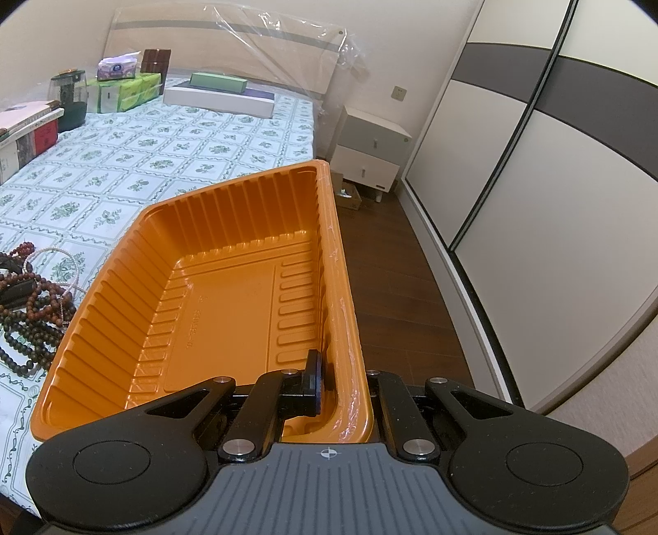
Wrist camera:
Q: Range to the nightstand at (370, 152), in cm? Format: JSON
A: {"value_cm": 163}
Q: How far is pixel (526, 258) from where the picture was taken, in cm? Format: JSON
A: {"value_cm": 94}
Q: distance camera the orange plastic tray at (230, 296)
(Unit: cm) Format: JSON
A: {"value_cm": 23}
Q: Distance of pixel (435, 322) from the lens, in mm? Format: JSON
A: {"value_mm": 1210}
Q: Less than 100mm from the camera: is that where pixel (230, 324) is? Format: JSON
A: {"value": false}
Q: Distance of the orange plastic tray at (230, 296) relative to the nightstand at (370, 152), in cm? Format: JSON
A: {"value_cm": 163}
